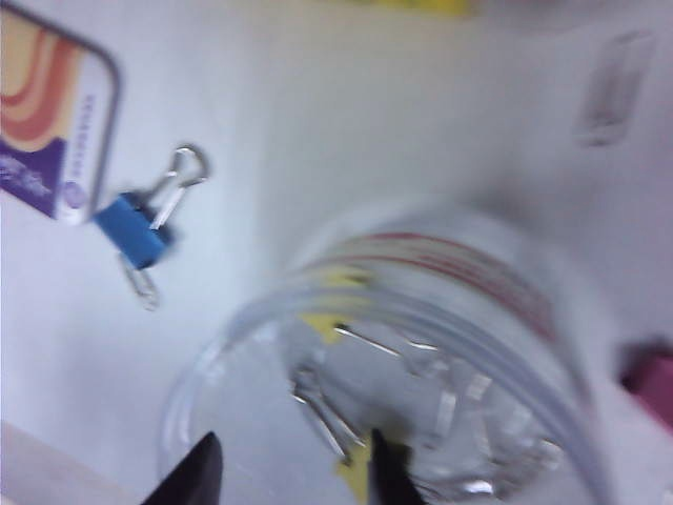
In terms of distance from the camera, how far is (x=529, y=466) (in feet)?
0.49

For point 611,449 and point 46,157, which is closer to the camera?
point 611,449

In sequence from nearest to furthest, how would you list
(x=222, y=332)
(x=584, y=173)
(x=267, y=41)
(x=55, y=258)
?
1. (x=584, y=173)
2. (x=267, y=41)
3. (x=222, y=332)
4. (x=55, y=258)

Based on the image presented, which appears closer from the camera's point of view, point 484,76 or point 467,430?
point 484,76

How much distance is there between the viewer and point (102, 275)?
19.8 cm

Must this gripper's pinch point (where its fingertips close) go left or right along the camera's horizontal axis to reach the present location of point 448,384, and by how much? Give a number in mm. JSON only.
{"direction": "right", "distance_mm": 42}

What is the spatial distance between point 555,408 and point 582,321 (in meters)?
0.03

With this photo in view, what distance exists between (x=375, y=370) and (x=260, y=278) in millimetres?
52

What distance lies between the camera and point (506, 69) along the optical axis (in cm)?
13.0

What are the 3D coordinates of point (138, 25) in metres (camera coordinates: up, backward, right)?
(0.077, -0.164, -0.070)

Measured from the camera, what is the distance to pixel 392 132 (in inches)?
5.66

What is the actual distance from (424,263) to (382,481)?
0.08 meters

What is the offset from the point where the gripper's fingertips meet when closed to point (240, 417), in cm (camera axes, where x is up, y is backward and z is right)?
(-2.8, -9.2, -3.1)

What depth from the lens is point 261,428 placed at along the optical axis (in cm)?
18.6

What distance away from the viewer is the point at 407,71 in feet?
0.45

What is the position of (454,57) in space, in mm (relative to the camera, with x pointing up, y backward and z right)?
(54, -134, 31)

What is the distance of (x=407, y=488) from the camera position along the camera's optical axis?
79mm

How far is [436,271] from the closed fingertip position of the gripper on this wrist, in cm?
6.8

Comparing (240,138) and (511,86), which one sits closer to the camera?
(511,86)

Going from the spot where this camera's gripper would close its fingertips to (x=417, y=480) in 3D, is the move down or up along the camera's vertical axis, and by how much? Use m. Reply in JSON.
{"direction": "down", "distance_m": 0.041}

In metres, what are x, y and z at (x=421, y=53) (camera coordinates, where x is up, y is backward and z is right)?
(0.056, -0.136, 0.022)

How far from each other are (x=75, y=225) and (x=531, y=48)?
0.18m

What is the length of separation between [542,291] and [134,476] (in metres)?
0.20

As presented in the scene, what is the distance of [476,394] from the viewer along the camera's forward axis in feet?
0.48

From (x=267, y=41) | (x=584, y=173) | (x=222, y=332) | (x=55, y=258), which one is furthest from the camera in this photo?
(x=55, y=258)

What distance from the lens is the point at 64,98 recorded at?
17.8 cm

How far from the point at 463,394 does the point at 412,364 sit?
1.8cm
